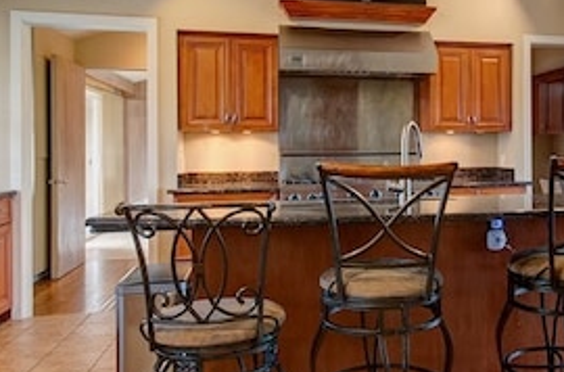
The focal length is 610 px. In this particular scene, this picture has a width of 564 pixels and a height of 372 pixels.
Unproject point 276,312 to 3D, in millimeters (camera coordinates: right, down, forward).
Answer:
(3, 435, 2240)

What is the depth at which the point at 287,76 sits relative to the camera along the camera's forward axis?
17.4 feet

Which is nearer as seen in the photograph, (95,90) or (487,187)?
(487,187)

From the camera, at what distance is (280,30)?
497cm

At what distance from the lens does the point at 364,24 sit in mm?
4894

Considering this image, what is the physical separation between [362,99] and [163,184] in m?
1.80

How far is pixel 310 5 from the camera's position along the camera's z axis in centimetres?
478

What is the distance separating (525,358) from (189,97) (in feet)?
10.9

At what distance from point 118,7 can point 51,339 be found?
2445 millimetres

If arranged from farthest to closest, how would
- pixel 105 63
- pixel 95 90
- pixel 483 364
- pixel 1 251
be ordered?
pixel 95 90
pixel 105 63
pixel 1 251
pixel 483 364

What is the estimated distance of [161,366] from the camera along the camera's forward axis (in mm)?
2304

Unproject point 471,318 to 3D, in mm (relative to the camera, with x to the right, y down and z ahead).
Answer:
(881, 613, 2765)

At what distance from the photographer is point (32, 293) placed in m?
5.25

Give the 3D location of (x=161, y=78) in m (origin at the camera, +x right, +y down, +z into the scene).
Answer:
(-0.90, -0.87, 5.13)

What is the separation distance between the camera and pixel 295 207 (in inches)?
111

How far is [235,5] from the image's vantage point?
511 cm

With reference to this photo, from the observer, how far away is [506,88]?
5.16 meters

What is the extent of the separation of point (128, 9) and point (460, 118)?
283 centimetres

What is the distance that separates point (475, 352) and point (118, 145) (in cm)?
817

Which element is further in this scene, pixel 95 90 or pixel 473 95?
pixel 95 90

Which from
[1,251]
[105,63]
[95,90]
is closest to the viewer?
[1,251]

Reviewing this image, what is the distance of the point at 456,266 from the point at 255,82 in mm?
2834
